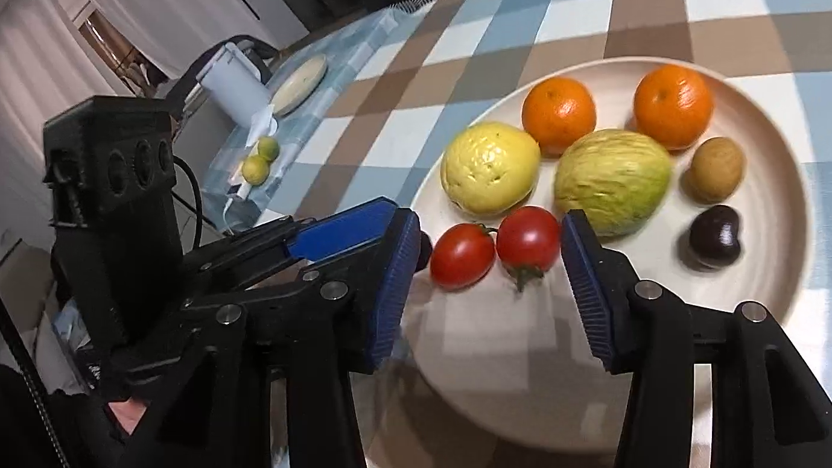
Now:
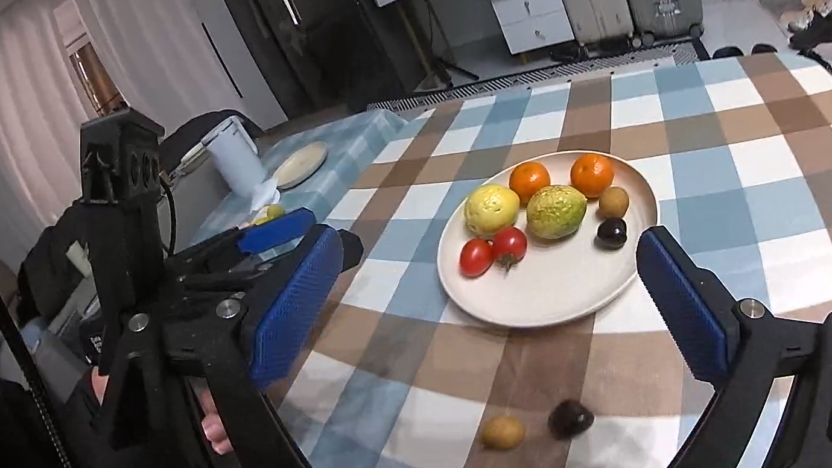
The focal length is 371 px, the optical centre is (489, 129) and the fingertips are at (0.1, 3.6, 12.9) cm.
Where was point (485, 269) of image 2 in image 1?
[479, 278]
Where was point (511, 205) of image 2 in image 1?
[523, 163]
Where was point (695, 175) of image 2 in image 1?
out of view
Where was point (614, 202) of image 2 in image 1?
[721, 172]
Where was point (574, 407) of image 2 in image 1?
out of view
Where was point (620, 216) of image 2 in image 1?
[728, 199]
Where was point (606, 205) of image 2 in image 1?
[707, 176]
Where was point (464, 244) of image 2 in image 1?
[444, 231]
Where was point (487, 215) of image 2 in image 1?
[476, 187]
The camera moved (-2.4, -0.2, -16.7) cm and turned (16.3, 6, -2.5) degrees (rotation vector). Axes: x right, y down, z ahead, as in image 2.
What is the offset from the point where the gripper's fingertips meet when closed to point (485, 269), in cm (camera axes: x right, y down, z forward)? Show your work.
Same point in image 1: (479, 278)
Lens distortion: small
Without the rotation = (479, 278) rotated by (-16.3, -6, 2.5) degrees = (424, 422)
Shift in y = 422 - 269 = 153 px
Pixels from centre = 422 - 129 = 293 px
Depth = (focal length × move down - pixels from centre × move ahead) / shift = (371 × (-0.2) - 293 × (-16.7)) / 153 = (-74.2 - (-4893.1)) / 153 = 4818.9 / 153 = 31.5 cm
Right of the camera ≈ -0.4 cm
Down from the camera ≈ 12.5 cm
From the fingertips = (right, down, depth) - fingertips = (-0.4, 12.5, 31.5) - (0.1, 3.6, 12.9) = (-0.5, 8.9, 18.6) cm
Between the fingers? no
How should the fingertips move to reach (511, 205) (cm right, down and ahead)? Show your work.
Same point in image 1: (523, 163)
Lens distortion: small
Without the rotation = (523, 163) rotated by (-16.3, -6, 2.5) degrees = (481, 276)
Shift in y = 276 - 205 = 71 px
Pixels from centre = 276 - 129 = 147 px
Depth = (focal length × move down - pixels from centre × move ahead) / shift = (371 × (-0.2) - 147 × (-16.7)) / 71 = (-74.2 - (-2454.9)) / 71 = 2380.7 / 71 = 33.5 cm
Right of the camera = (x - centre x) × depth / focal length = (511 - 489) × 33.5 / 371 = 2.0 cm
Down from the camera = (y - centre y) × depth / focal length = (205 - 129) × 33.5 / 371 = 6.9 cm
From the fingertips = (right, down, depth) - fingertips = (2.0, 6.9, 33.5) - (0.1, 3.6, 12.9) = (1.9, 3.3, 20.6) cm
Between the fingers? no
